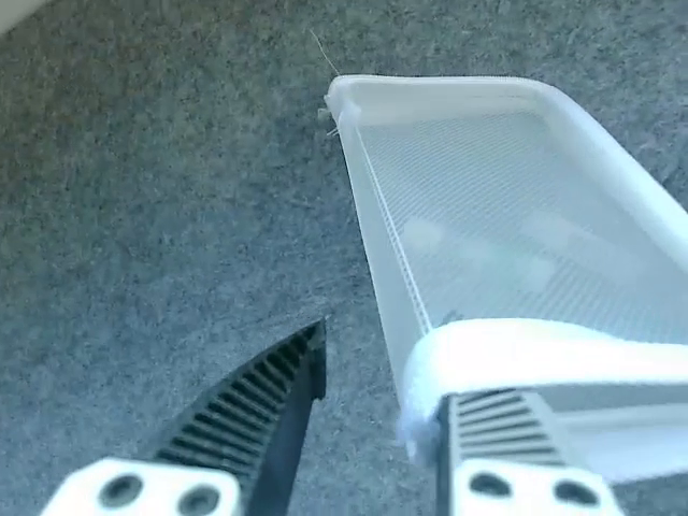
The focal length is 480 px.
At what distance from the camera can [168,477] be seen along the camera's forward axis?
0.076m

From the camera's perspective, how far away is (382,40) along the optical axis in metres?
0.308

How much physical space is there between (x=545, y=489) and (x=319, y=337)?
0.222 ft

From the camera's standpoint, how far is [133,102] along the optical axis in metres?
0.358

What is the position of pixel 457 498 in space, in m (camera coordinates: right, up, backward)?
(0.016, -0.035, -0.071)

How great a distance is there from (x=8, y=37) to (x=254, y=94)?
0.235 metres

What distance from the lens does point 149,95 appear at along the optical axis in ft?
1.162

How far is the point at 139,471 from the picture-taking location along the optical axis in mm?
77

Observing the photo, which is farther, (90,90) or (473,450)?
(90,90)

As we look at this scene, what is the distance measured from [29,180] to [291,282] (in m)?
0.235

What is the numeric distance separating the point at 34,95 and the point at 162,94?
0.390 ft

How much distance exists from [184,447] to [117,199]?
314mm

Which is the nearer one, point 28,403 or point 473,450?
point 473,450

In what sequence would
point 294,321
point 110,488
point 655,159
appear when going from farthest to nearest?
point 294,321, point 655,159, point 110,488

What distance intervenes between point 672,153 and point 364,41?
188mm

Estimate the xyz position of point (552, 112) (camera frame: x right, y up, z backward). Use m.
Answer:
(0.110, 0.077, -0.261)

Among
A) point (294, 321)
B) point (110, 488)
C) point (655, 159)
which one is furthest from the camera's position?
point (294, 321)

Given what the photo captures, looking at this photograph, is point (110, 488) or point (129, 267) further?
point (129, 267)

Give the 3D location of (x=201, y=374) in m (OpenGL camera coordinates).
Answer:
(-0.098, -0.081, -0.333)

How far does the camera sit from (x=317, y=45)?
12.61 inches

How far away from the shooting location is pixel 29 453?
1.217ft

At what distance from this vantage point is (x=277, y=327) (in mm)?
319

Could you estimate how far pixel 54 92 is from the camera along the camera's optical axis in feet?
1.243
